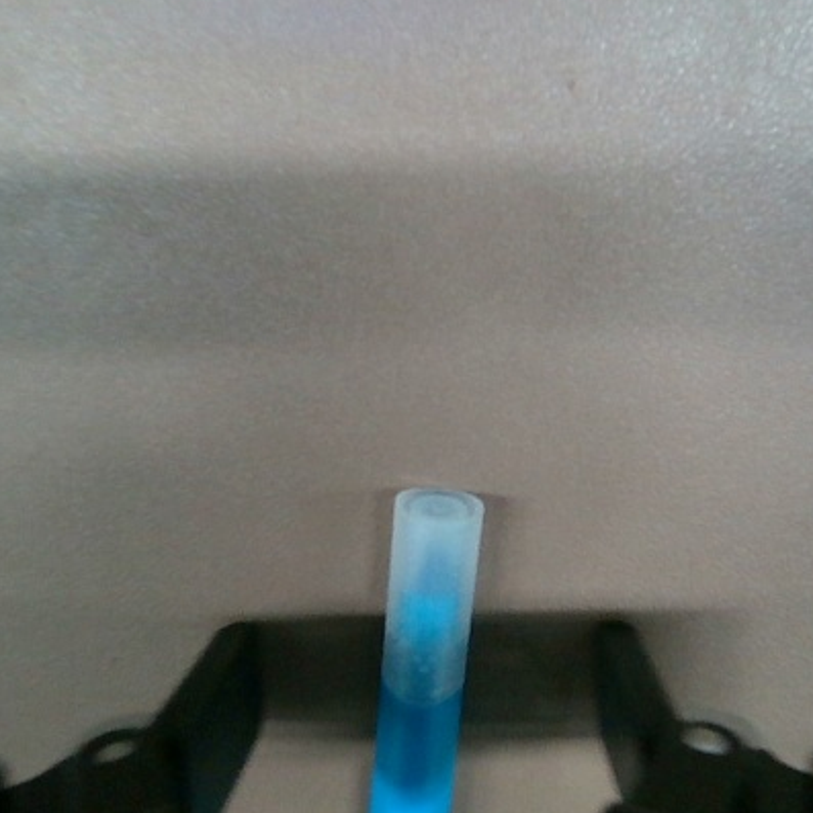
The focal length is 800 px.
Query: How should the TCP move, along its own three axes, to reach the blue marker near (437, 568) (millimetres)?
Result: 3mm to the right, 29mm up, 27mm back
